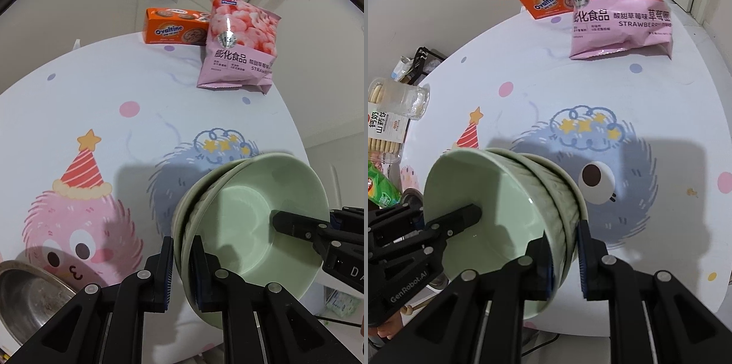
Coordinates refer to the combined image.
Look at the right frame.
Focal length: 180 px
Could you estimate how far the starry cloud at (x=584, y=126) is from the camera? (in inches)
8 inches

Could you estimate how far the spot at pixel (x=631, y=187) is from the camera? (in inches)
7 inches

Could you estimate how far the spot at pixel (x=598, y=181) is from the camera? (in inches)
7 inches

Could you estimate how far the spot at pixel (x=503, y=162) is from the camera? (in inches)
4 inches

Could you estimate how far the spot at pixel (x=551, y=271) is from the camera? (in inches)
3 inches

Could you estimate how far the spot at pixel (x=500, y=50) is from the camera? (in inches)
9 inches

